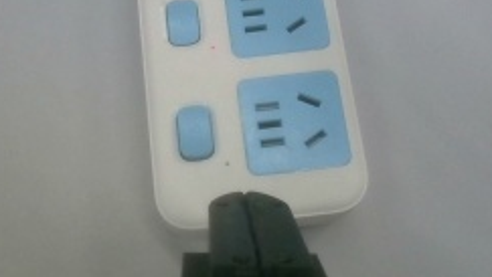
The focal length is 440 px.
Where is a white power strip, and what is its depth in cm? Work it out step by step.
Location: (252, 118)
Endpoints: (146, 94), (349, 79)
Span in the image = √((349 - 146)² + (94 - 79)²) = 204 px
Physical span ≈ 7.1 cm
Depth = focal length × physical span / span in the image = 440 × 7.1 / 204 = 15.3 cm
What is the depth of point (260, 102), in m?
0.15
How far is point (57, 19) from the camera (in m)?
0.19
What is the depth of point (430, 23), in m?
0.18
